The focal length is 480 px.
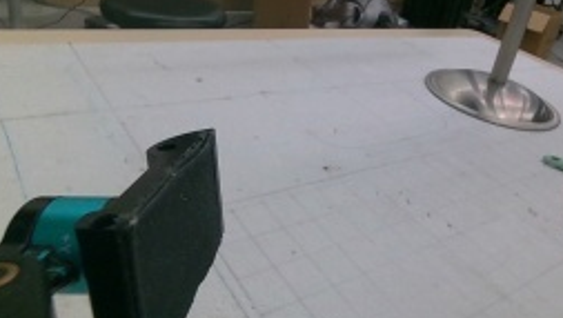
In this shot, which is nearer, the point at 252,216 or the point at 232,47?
the point at 252,216

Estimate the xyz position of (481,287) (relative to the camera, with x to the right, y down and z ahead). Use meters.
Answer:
(0.105, 0.068, 0.244)

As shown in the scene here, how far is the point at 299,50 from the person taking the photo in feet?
1.775

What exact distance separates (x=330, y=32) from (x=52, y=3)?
158.5cm

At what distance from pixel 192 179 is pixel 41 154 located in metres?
0.243

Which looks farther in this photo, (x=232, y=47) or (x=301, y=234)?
(x=232, y=47)

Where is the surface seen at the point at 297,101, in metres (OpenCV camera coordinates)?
(0.015, -0.050, 0.418)

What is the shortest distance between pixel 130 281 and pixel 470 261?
23.6 centimetres

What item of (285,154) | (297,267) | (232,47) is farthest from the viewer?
(232,47)

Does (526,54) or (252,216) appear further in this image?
(526,54)

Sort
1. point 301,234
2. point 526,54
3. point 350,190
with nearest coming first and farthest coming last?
1. point 301,234
2. point 350,190
3. point 526,54

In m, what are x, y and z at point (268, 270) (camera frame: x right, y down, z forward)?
(-0.006, 0.053, 0.238)

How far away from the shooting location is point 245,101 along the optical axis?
1.319 ft

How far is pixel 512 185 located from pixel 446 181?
0.183 feet

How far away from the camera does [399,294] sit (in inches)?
9.23

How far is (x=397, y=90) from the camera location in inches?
18.83

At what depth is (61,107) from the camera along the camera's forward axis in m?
0.347

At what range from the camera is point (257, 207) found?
28.0 cm

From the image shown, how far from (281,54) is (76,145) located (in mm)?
262

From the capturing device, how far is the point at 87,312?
20.6 cm

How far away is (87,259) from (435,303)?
0.201m

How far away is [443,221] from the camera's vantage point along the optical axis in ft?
0.959

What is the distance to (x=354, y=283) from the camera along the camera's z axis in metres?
0.237
